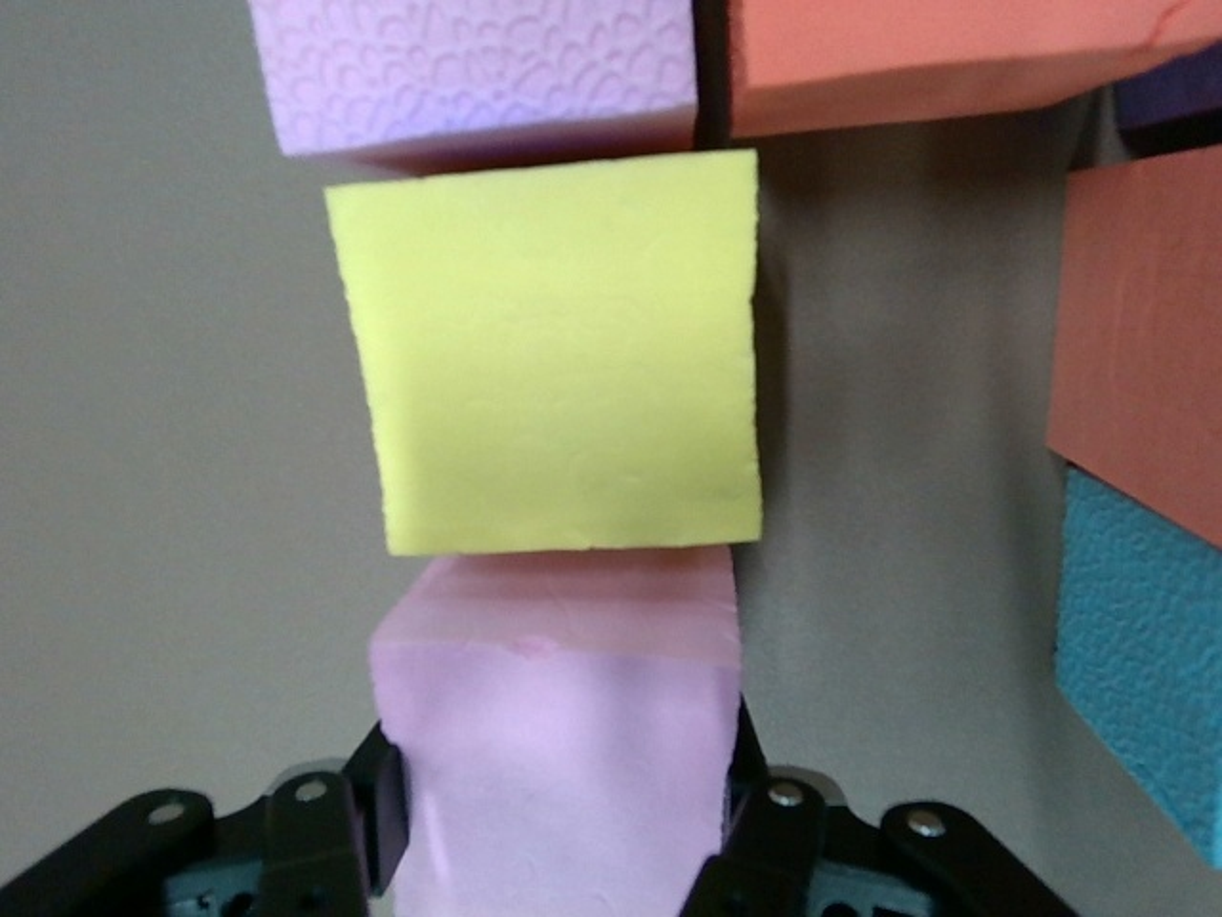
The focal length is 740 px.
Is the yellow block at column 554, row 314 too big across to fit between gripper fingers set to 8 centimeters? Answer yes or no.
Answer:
no
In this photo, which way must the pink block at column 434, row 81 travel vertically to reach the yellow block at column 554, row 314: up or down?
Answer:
down
